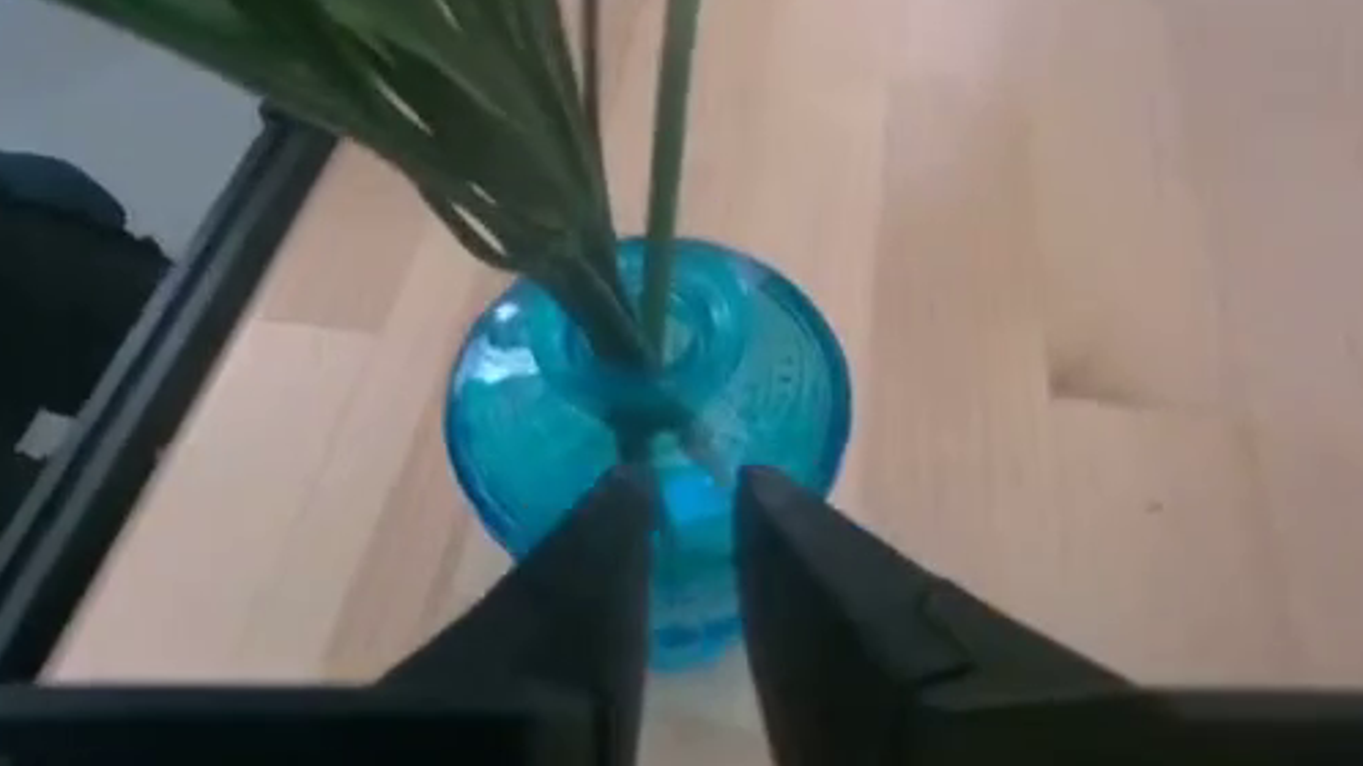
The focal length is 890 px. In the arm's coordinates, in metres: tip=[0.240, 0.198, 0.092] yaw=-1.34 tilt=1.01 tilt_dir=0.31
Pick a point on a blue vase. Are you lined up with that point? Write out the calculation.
Blue vase: at (754, 370)
Going straight down, the gripper lands at: (708, 581)
Gap right in the image ~ 0.009 m
Gap up in the image ~ 0.027 m
Image right, in the arm's axes = (cos(yaw), sin(yaw)) = (cos(-1.34), sin(-1.34)) = (0.229, -0.973)
Image up, in the arm's axes = (-sin(yaw), cos(yaw)) = (0.973, 0.229)
Move = gap right * image right + gap up * image up = 0.009 * (0.229, -0.973) + 0.027 * (0.973, 0.229) = (0.028, -0.003) m
Goal = tip + move = (0.240, 0.198) + (0.028, -0.003) = (0.268, 0.195) m
Length of the move = sqrt(0.028**2 + (-0.003)**2) = 0.028 m
Lined up (within 0.02 m)? 0.028 >= 0.02, so no
